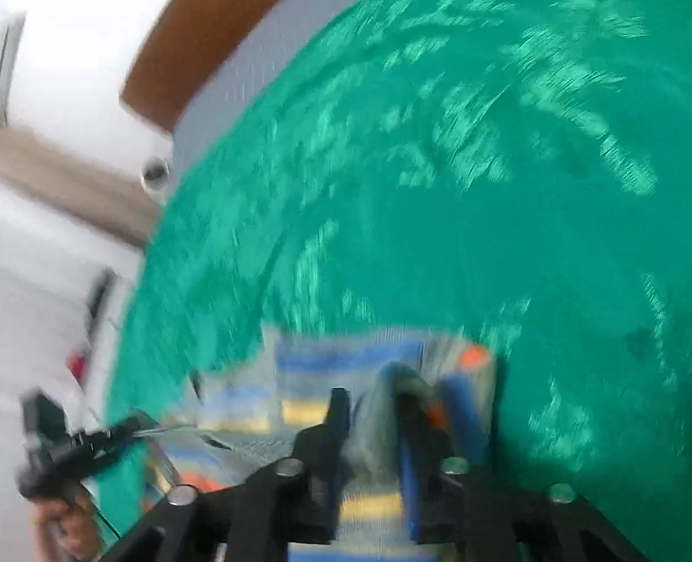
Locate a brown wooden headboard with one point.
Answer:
(228, 17)

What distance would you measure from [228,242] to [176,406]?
0.199m

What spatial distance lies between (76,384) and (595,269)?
2945 millimetres

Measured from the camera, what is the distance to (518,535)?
56 mm

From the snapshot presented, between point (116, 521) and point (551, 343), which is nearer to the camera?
point (551, 343)

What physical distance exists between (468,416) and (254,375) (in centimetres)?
15.8

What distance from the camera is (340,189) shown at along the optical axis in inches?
9.94

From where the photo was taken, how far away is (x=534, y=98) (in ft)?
0.487

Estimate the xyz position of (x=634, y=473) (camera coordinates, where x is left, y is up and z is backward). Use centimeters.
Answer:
(-8.7, -5.7, -6.6)

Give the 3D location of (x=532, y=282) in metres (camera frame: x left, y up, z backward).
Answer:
(-0.071, 0.000, -0.121)

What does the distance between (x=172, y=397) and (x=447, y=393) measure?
35.1 centimetres

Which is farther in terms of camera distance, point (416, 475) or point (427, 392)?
point (427, 392)

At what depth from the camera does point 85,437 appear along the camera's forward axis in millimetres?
237

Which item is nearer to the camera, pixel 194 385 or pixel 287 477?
pixel 287 477

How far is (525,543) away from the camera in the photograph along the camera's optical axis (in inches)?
2.22

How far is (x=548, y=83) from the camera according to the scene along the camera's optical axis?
14.3 cm

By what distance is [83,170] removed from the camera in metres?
1.758

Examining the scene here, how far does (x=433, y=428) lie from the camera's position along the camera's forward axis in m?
0.092
